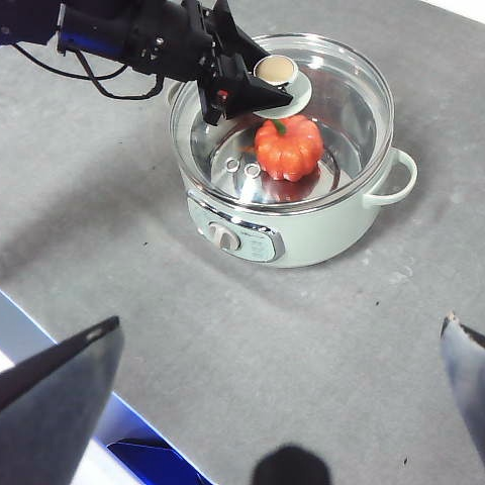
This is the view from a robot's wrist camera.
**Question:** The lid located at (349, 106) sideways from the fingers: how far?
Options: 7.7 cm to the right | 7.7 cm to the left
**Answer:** 7.7 cm to the right

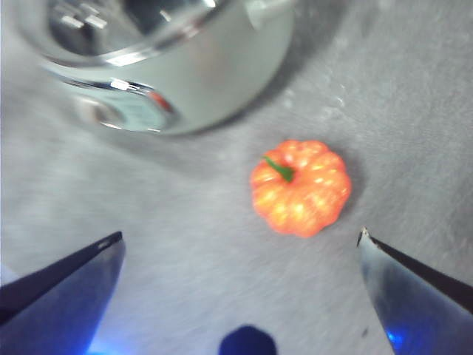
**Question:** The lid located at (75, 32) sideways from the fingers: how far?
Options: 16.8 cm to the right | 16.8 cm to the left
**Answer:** 16.8 cm to the left

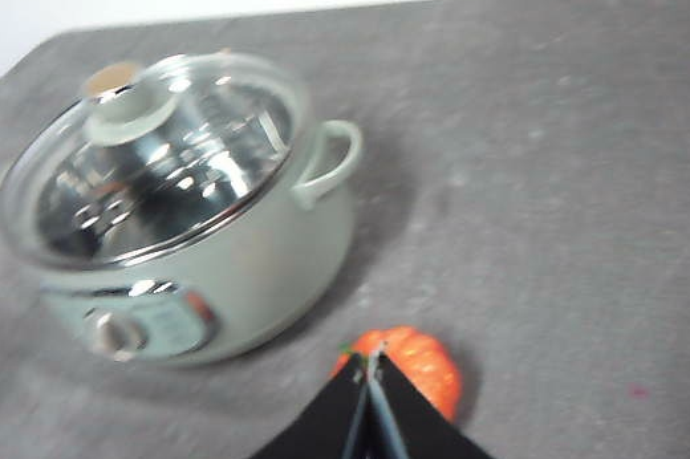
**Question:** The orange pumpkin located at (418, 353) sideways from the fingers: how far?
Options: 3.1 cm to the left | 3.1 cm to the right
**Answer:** 3.1 cm to the right

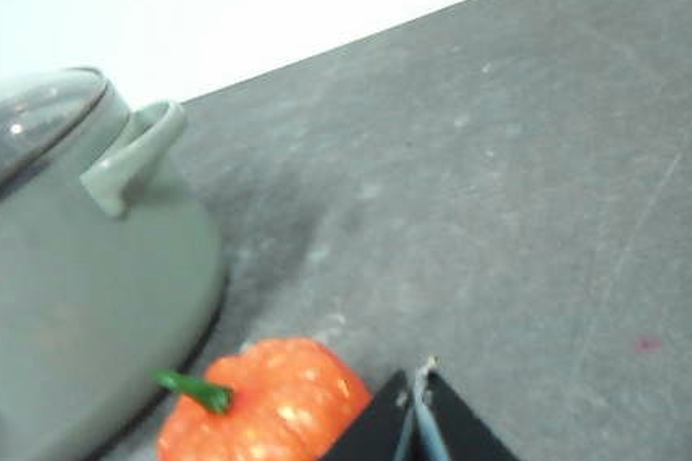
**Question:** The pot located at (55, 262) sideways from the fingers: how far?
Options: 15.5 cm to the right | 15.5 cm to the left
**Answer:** 15.5 cm to the left

